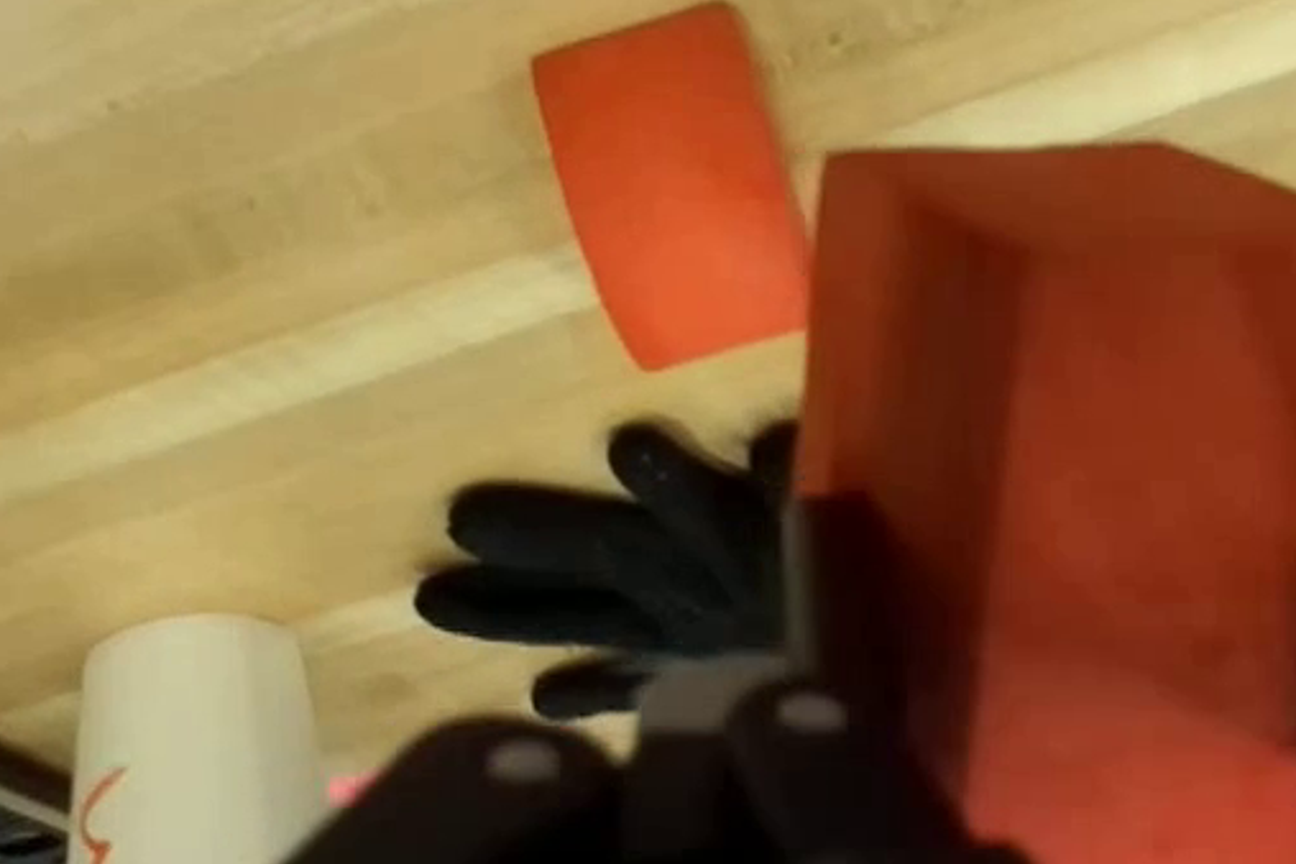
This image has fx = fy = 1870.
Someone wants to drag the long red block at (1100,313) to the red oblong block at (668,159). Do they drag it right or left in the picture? Left
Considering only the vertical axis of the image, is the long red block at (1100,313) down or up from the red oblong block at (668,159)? Down
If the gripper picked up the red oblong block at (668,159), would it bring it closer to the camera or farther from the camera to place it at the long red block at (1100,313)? Closer
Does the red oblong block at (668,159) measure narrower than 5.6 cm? Yes
